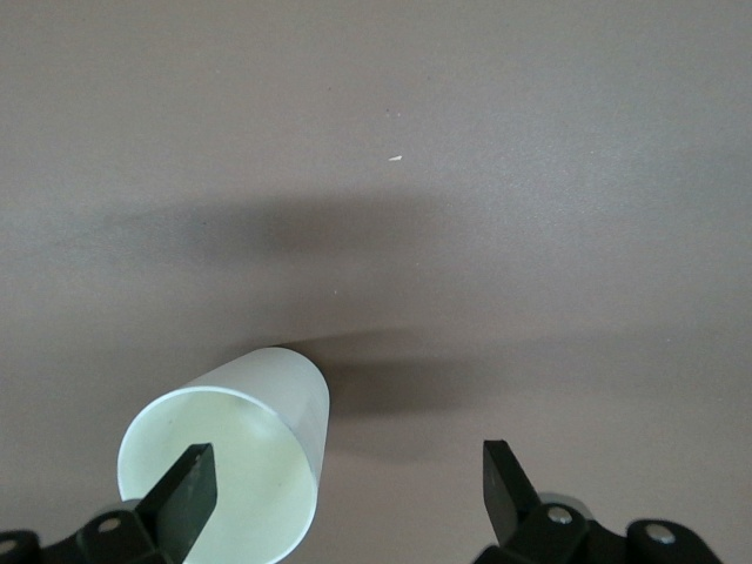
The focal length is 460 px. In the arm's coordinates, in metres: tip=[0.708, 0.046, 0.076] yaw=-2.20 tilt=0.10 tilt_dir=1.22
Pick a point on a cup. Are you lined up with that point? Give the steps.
Cup: pixel (270, 461)
Where the gripper would land: (371, 374)
Error right in the picture ≈ -0.050 m
Error up in the picture ≈ -0.037 m
Picture right, in the arm's axes = (cos(yaw), sin(yaw)) = (cos(-2.20), sin(-2.20)) = (-0.589, -0.808)
Picture up, in the arm's axes = (-sin(yaw), cos(yaw)) = (0.808, -0.589)
Move = error right × picture right + error up × picture up = -0.050 × (-0.589, -0.808) + (-0.037) × (0.808, -0.589) = (0.000, 0.062) m
Target = tip + move = (0.708, 0.046) + (0.000, 0.062) = (0.708, 0.108) m
Distance to move = √(0.000² + 0.062²) = 0.062 m
Lined up (within 0.02 m)? 0.062 ≥ 0.02, so no
